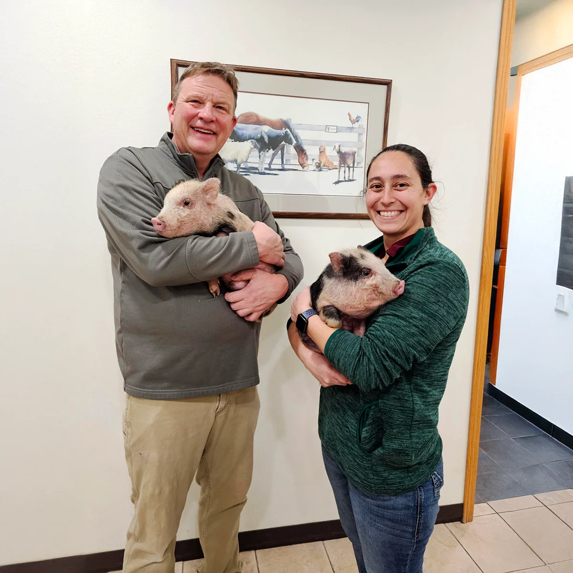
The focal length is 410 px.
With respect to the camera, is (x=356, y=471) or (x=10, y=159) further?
(x=10, y=159)

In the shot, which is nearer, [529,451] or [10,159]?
[10,159]

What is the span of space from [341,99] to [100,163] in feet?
3.99

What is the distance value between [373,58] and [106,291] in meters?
1.78

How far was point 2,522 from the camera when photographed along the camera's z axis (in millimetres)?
2068

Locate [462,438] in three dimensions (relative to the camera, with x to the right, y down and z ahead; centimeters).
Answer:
(110, 94, 254)

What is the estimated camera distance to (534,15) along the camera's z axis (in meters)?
3.48

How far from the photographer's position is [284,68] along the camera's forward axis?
1.99 m

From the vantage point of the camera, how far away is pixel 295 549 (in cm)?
236

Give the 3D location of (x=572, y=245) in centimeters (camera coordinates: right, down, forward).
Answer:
(230, -33, 327)

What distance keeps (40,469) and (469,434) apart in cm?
243

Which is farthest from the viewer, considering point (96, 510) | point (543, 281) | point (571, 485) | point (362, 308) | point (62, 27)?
point (543, 281)

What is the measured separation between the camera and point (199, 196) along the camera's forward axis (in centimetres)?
139

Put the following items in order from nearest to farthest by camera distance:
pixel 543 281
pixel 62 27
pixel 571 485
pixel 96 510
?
pixel 62 27 → pixel 96 510 → pixel 571 485 → pixel 543 281

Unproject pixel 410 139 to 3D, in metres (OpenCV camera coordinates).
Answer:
(0.67, -0.79, 2.19)

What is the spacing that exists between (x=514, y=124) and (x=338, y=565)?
13.0 ft

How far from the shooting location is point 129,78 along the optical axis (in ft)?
6.07

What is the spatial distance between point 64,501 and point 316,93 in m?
2.45

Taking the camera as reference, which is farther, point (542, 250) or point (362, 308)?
point (542, 250)

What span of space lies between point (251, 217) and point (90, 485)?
1646mm

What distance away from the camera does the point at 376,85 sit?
6.82ft

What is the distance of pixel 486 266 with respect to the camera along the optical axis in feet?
7.74

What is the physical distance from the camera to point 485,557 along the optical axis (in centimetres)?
229
